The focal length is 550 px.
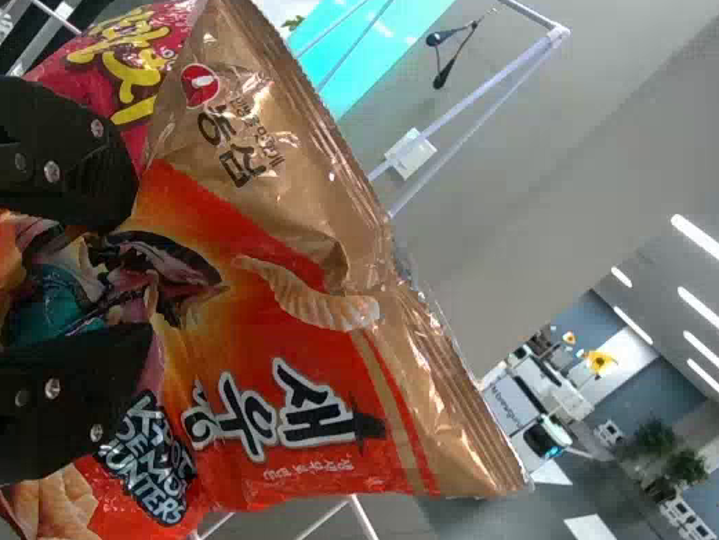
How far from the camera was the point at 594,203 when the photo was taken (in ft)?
4.91

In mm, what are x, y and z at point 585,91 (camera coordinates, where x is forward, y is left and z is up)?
(1315, -536, 425)

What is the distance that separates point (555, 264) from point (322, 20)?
124.3cm

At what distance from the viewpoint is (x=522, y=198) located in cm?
131.7

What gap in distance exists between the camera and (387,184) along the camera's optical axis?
61.00 inches

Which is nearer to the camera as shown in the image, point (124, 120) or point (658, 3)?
point (124, 120)

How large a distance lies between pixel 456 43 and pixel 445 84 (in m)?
0.14

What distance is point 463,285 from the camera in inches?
57.36

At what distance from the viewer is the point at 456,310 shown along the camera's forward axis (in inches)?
60.23

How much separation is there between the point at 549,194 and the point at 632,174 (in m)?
0.30

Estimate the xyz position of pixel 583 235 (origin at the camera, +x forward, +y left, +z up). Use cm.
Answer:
(158.9, -64.1, 9.9)

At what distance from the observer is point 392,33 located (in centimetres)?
174.6

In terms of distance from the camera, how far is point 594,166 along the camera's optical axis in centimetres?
137.1

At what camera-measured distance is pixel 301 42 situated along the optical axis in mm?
2064

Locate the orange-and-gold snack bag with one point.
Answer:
[289,350]

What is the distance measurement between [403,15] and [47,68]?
166.3 cm

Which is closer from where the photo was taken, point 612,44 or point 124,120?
point 124,120
